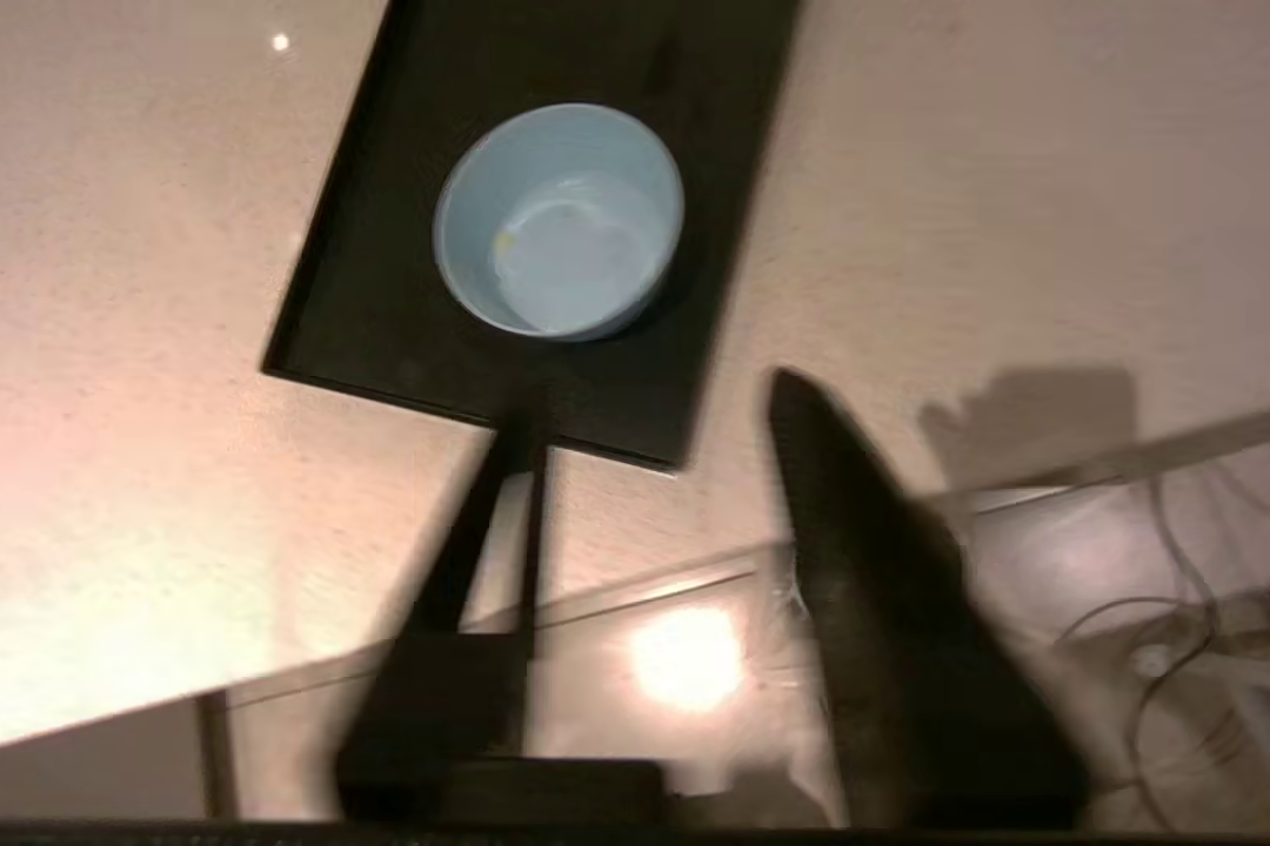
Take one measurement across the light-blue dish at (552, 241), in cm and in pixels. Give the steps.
Actual size ≈ 12.2 cm
Edge pixels: (529, 335), (587, 105)
Size in pixels = √((587 - 529)² + (335 - 105)²) = 237 px
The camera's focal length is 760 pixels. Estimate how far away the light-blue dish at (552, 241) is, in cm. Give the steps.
Depth = focal length · actual size / size in pixels = 760 · 12.2 / 237 = 39.1 cm
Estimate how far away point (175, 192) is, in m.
0.504
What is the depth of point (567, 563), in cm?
38.6
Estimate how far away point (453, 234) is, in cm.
39.6
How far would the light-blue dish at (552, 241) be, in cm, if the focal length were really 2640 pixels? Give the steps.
Depth = focal length · actual size / size in pixels = 2640 · 12.2 / 237 = 135.9 cm
